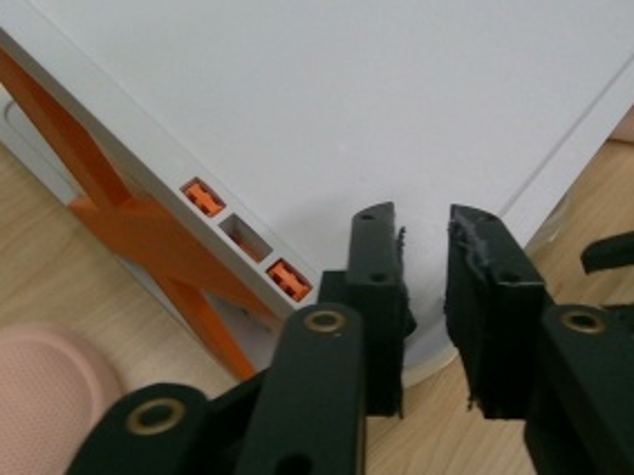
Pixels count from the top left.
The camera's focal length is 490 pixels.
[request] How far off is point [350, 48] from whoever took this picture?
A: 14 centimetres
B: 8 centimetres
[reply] A
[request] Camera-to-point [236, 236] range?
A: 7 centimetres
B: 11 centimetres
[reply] B
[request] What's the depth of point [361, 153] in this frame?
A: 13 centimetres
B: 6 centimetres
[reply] A
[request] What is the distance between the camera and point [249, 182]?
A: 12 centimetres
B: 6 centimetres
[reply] A
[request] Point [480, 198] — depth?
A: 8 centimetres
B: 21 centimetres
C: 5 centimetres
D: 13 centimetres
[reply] D
